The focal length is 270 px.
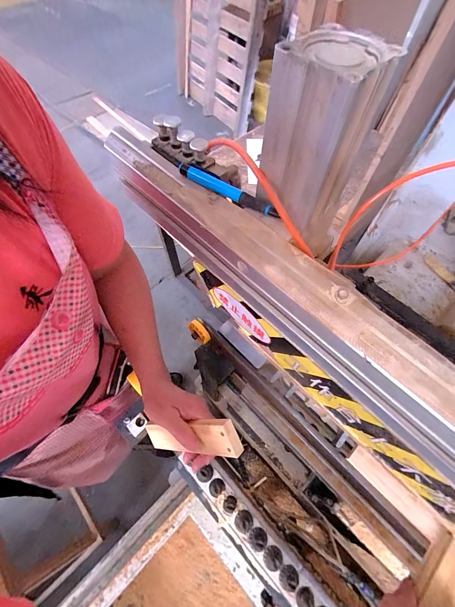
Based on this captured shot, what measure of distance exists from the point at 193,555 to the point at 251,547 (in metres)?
0.825

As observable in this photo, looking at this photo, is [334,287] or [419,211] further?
[419,211]

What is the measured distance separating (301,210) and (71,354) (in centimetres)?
26.1

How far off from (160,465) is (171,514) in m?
0.313

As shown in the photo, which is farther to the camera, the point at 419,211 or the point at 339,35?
the point at 419,211

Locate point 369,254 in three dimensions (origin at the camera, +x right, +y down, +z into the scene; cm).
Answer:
(44.2, -15.2, 84.1)

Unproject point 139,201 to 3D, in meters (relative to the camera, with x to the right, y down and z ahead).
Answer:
(-0.119, -0.137, 0.365)

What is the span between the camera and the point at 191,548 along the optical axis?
1026mm

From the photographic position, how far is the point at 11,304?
0.224m

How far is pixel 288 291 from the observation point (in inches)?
9.13

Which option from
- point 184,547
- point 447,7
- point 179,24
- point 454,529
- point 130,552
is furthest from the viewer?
point 179,24

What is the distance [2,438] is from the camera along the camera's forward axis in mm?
230

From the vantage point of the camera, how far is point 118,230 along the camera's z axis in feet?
1.269

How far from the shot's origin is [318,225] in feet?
0.959

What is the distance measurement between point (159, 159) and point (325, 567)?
670 millimetres

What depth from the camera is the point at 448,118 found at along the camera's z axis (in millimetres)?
600

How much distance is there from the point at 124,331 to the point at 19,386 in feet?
0.683

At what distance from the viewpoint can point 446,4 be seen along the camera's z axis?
22.28 inches

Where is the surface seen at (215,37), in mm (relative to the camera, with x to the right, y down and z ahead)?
(-66, -1441, 1467)

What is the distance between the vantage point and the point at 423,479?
0.267 meters

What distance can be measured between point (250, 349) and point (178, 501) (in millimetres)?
736

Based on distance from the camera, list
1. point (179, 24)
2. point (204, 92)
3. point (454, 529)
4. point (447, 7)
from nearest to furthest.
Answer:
point (454, 529) → point (447, 7) → point (179, 24) → point (204, 92)

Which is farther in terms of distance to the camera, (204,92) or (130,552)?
(204,92)
